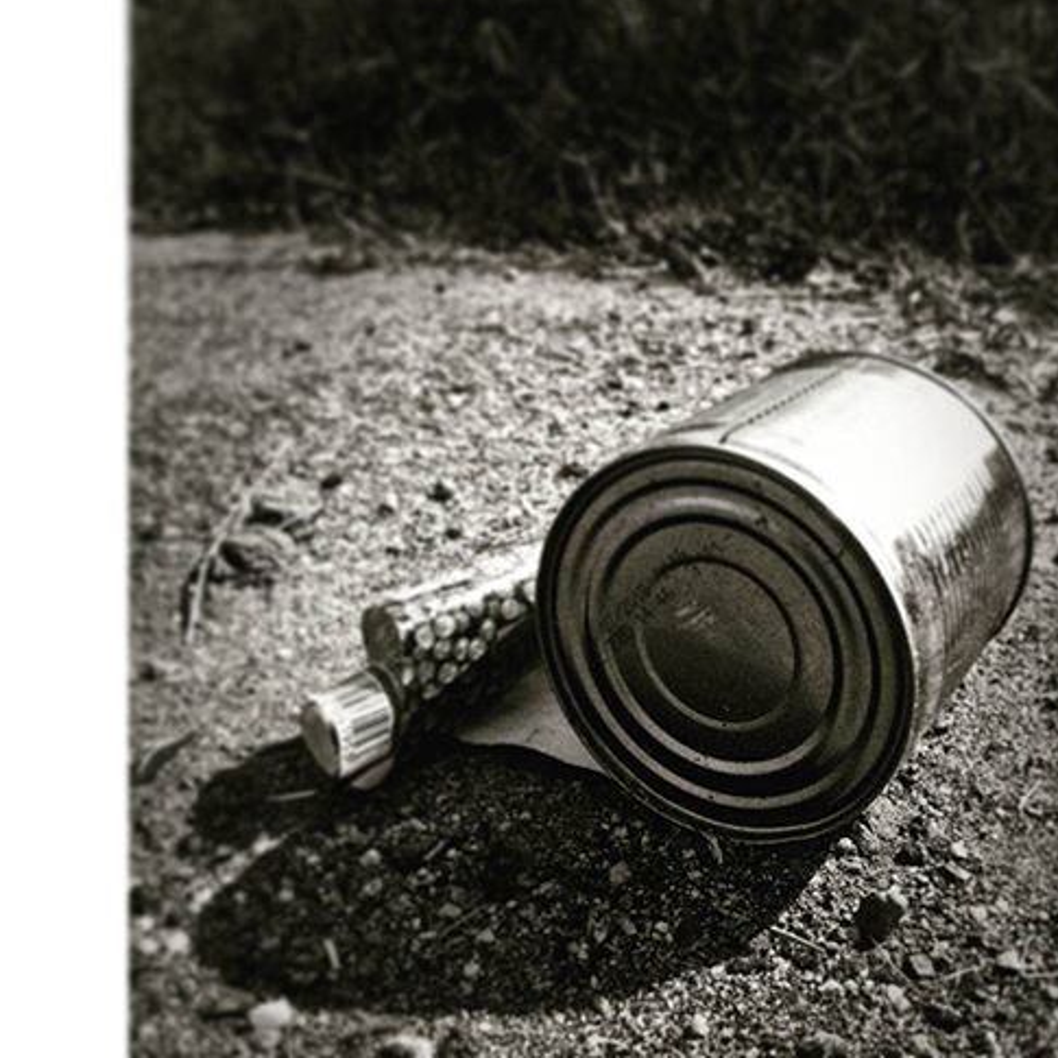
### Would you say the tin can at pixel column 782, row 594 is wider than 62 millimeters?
Yes.

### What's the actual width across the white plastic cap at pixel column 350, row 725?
28 millimeters.

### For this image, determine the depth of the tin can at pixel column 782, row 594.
589 millimeters.

